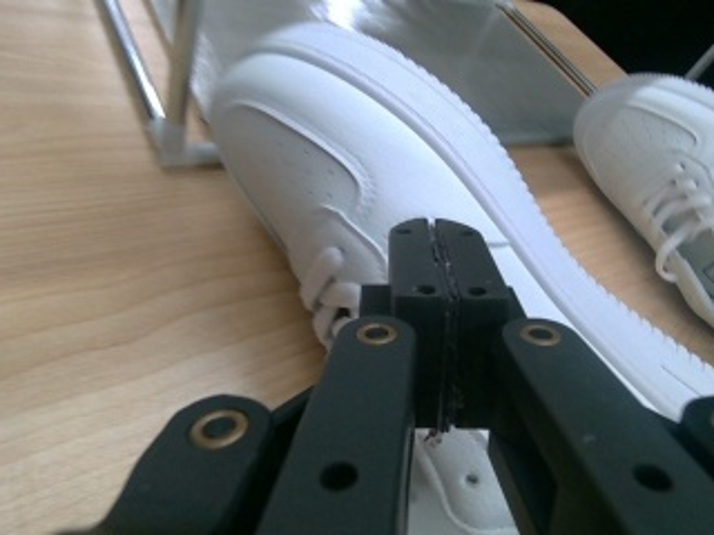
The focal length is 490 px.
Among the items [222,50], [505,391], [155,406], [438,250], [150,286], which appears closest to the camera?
[505,391]

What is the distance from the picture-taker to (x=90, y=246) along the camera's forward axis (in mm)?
214

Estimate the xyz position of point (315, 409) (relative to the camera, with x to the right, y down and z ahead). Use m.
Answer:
(-0.005, 0.018, 0.062)

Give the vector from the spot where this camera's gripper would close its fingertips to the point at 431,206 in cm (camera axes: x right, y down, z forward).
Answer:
(1.1, -1.6, 5.5)

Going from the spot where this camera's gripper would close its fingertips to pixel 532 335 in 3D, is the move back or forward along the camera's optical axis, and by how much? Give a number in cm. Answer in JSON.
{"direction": "back", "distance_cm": 3.0}

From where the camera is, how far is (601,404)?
2.32 inches

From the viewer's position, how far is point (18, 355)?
0.179m

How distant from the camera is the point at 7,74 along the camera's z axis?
0.256m

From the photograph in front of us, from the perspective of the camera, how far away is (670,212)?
0.326 meters

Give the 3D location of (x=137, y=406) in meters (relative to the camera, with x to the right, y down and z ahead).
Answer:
(-0.079, 0.050, 0.182)

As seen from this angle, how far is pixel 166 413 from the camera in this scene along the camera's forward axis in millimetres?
183

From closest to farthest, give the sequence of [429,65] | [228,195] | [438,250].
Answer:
[438,250] → [228,195] → [429,65]

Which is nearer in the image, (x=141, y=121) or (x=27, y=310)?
(x=27, y=310)

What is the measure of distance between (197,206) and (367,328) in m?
0.189

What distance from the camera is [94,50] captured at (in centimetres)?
28.9

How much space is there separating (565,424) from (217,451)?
0.137 ft

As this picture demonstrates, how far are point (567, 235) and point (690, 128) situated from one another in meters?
0.113

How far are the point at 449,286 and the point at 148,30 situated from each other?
311mm

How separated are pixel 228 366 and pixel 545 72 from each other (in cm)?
48.4

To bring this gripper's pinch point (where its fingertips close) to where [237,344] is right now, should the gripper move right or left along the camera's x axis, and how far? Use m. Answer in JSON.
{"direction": "left", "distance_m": 0.064}

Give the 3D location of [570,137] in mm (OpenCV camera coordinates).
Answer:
(197, -121, 430)

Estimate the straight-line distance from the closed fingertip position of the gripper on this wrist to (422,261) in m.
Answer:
0.010

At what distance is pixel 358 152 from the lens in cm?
16.5

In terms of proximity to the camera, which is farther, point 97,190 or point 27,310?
point 97,190

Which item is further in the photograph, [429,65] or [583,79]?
[583,79]

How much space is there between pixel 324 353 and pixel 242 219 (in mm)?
82

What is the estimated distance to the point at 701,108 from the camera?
12.85 inches
